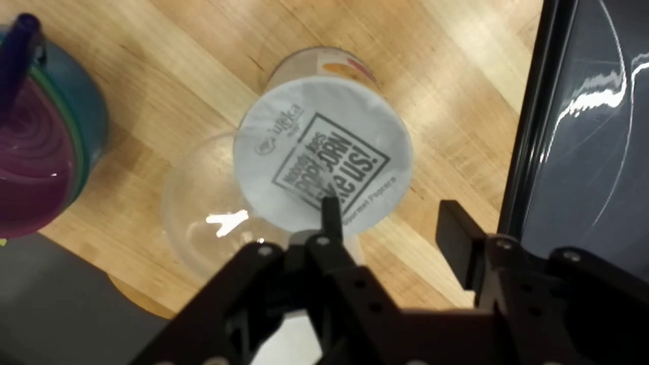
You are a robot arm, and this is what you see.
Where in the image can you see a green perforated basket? Green perforated basket not found.
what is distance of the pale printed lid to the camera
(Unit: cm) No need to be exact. 16
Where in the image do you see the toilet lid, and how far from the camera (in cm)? Not found.
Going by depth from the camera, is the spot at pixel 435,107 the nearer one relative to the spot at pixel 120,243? Yep.
